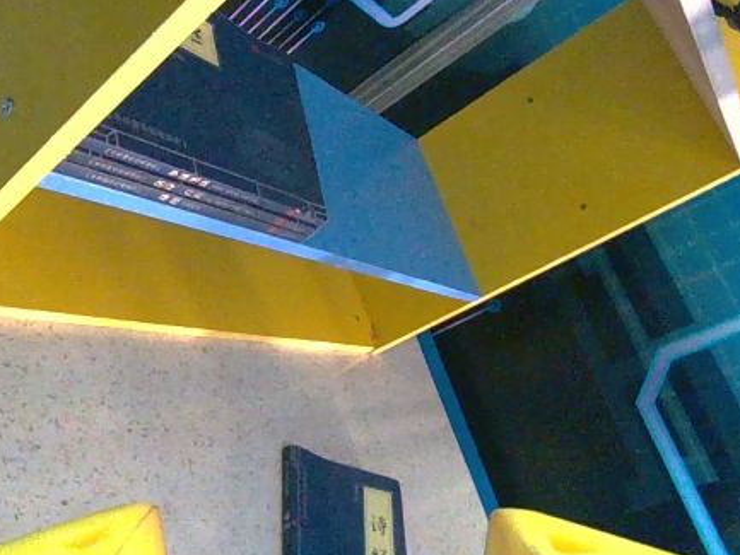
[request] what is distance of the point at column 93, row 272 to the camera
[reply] 45.8 cm
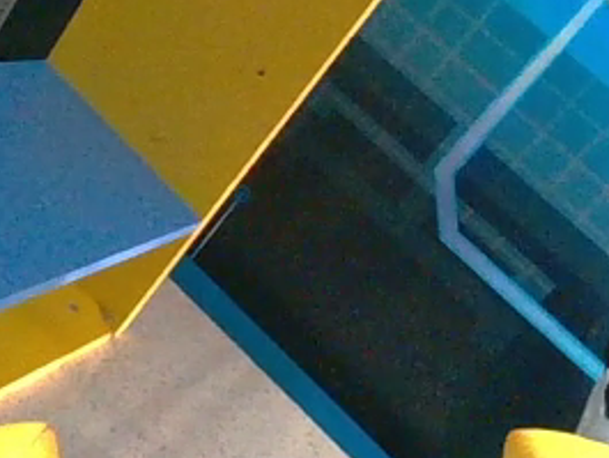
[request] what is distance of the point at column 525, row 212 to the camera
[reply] 82.7 cm
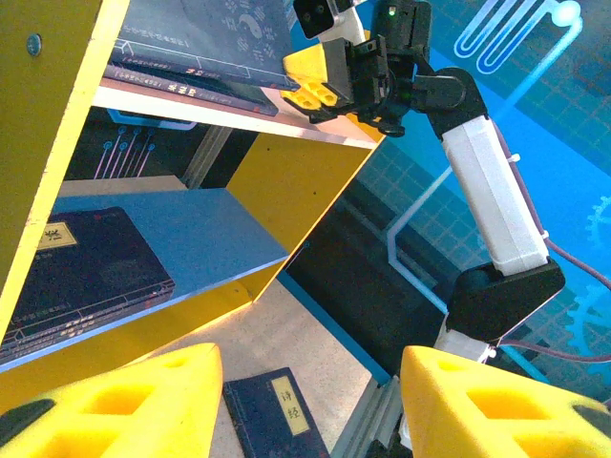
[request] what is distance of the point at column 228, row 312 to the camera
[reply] 70.2 cm
